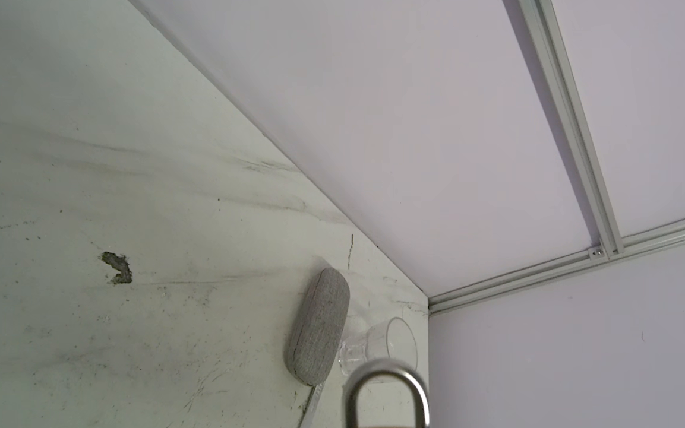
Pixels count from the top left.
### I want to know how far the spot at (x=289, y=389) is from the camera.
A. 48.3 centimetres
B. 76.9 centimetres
A

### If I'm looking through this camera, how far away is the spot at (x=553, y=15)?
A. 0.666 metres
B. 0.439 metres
B

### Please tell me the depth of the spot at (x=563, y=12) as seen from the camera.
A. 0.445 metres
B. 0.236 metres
A

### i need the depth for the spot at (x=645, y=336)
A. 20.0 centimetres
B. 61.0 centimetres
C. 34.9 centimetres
B

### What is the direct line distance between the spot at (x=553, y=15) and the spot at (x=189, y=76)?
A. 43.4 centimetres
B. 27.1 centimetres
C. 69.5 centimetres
A

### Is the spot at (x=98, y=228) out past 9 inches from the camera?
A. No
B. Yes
B

